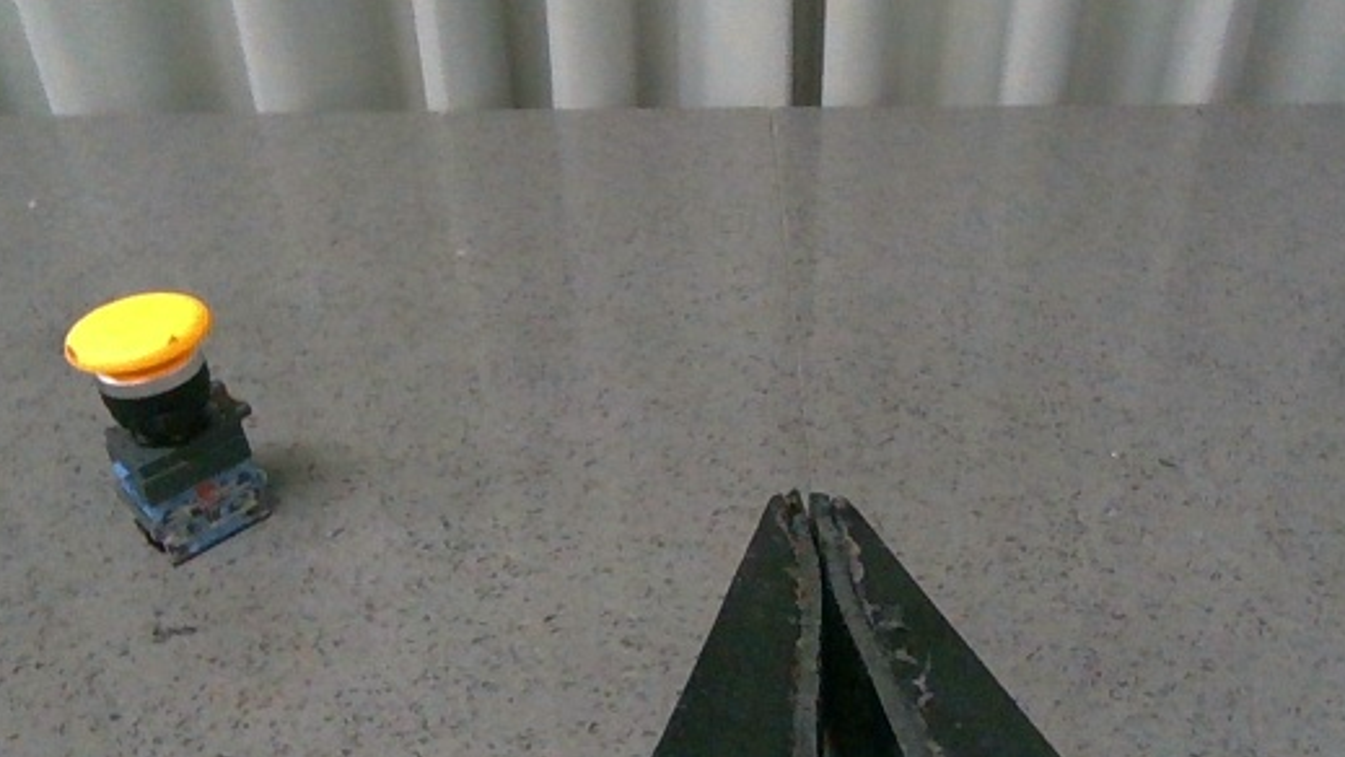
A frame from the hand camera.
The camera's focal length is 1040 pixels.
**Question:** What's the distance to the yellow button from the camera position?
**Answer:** ~28.7cm.

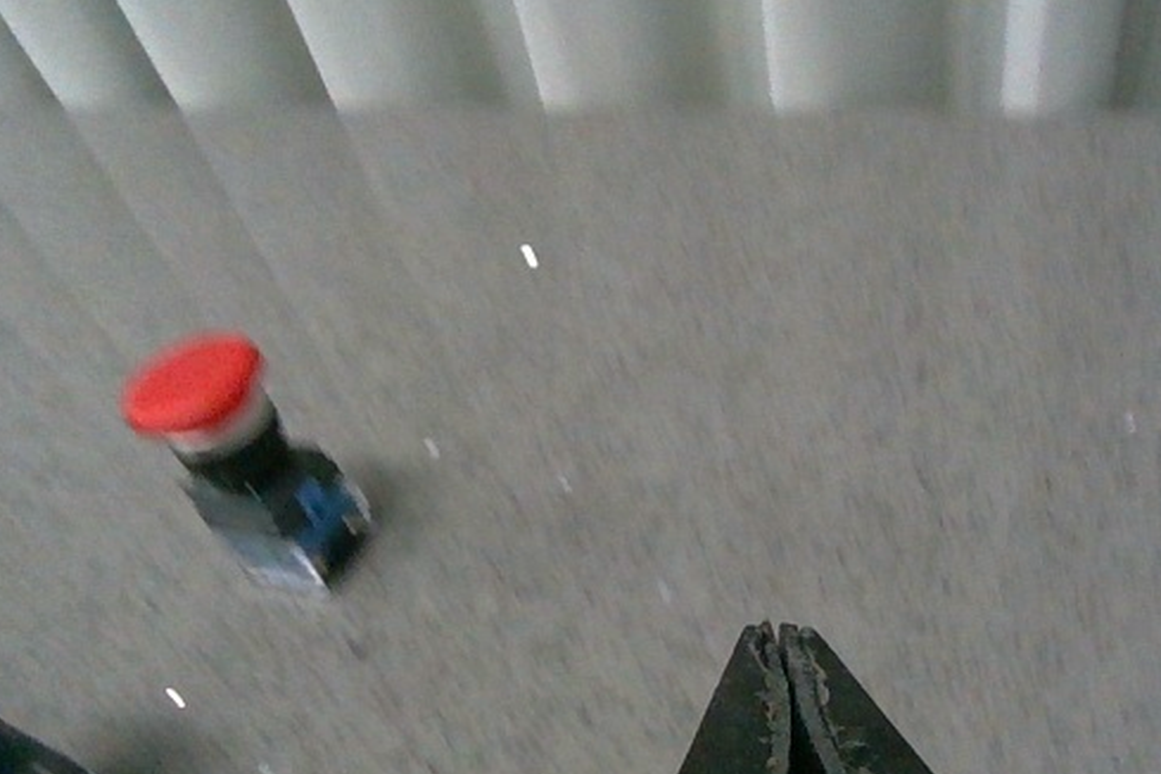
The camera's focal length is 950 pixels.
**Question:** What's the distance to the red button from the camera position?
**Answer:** ~24.6cm.

